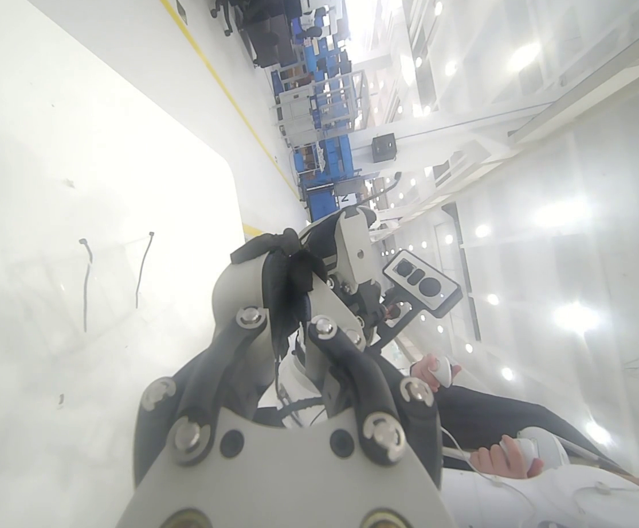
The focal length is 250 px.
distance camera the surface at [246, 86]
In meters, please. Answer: 3.223 m
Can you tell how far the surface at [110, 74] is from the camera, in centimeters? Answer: 32.0 cm
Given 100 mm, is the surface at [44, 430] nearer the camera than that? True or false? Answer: false
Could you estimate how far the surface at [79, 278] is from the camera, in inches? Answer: 9.3 in
